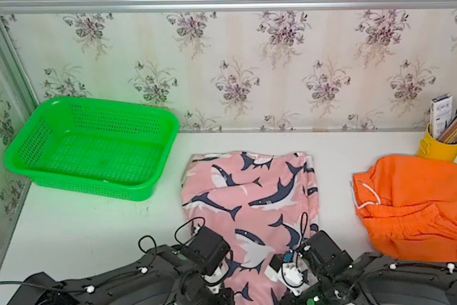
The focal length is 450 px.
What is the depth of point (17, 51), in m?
1.076
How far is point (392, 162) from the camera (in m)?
1.130
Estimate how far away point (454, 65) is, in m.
1.129
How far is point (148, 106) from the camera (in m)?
1.207
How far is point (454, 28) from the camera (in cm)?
105.5
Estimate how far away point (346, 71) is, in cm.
114.4
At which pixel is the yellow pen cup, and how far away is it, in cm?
(429, 146), 108.3 cm
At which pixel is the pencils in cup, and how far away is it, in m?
(449, 122), 1.090 m
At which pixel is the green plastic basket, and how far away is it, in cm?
(105, 148), 118.7 cm
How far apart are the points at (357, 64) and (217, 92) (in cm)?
36.4
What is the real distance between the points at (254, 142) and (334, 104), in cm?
23.9
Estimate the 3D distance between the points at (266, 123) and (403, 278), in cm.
73.0
